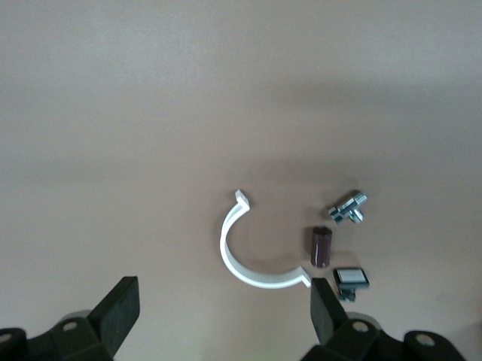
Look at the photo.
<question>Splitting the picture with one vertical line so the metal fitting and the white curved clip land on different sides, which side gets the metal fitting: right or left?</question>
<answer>right</answer>
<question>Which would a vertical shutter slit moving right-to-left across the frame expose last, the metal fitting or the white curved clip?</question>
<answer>the white curved clip</answer>
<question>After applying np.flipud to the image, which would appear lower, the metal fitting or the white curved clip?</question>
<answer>the metal fitting</answer>
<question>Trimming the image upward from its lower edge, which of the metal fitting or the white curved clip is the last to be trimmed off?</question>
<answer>the metal fitting</answer>
